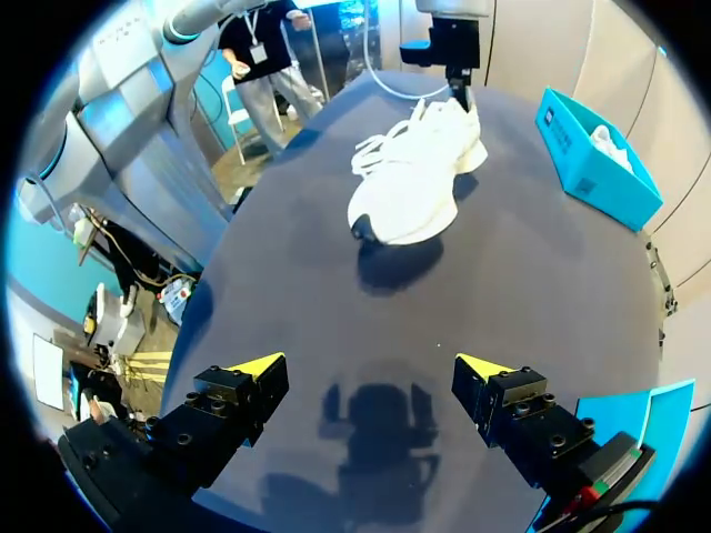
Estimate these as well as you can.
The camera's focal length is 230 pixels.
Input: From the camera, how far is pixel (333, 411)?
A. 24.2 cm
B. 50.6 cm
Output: A.
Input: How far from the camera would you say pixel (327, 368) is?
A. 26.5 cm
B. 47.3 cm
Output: A.
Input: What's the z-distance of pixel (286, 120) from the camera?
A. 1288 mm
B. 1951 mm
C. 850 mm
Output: B.
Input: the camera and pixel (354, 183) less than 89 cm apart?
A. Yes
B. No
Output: A.
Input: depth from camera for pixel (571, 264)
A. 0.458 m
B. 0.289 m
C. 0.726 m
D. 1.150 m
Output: B.
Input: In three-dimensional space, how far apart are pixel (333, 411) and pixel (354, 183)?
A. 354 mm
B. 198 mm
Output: A.
